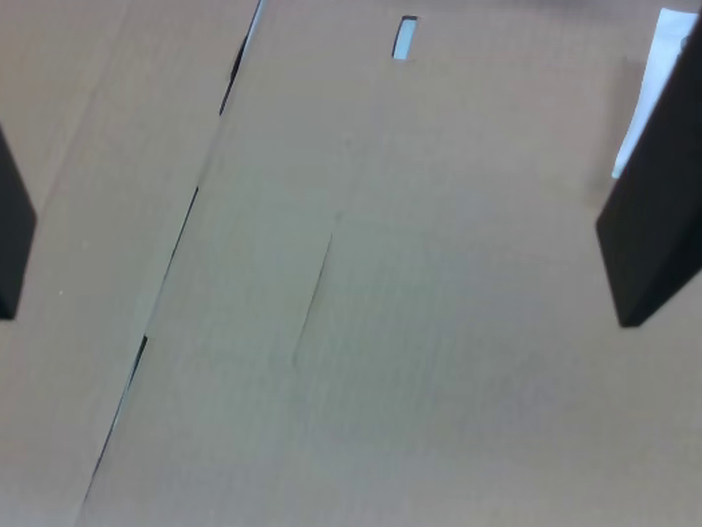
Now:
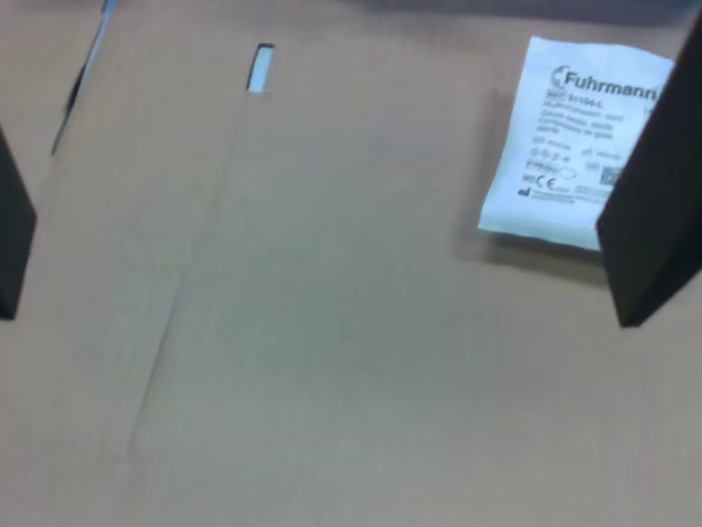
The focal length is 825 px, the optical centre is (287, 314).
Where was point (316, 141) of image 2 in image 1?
[456, 103]
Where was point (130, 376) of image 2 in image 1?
[290, 304]
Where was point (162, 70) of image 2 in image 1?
[317, 40]
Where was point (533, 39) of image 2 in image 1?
[663, 11]
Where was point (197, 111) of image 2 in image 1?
[348, 77]
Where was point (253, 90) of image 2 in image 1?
[398, 58]
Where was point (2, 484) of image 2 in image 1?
[183, 389]
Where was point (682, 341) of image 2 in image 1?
out of view
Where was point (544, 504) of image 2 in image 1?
[664, 425]
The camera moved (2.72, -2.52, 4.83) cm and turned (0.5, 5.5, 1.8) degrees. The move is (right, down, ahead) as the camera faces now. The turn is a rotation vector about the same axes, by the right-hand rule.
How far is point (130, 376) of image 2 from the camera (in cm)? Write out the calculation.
Same point in image 1: (290, 304)
Lens distortion: small
With the camera's turn undone = (290, 304) rotated by (-0.5, -5.5, -1.8) degrees = (210, 312)
Disparity in x = 210 − 130 = 80 px
Pixels from centre = 210 − 287 = -77 px
Depth = (focal length × move right − pixels from centre × move ahead) / disparity = (825 × 2.72 − (-77) × 4.83) / 80 = (2244 − (-371.91)) / 80 = 2615.91 / 80 = 32.7 cm
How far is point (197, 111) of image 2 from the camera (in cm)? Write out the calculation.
Same point in image 1: (348, 77)
Lens distortion: small
With the camera's turn undone = (348, 77) rotated by (-0.5, -5.5, -1.8) degrees = (261, 85)
Disparity in x = 261 − 197 = 64 px
Pixels from centre = 261 − 287 = -26 px
Depth = (focal length × move right − pixels from centre × move ahead) / disparity = (825 × 2.72 − (-26) × 4.83) / 64 = (2244 − (-125.58)) / 64 = 2369.58 / 64 = 37.0 cm
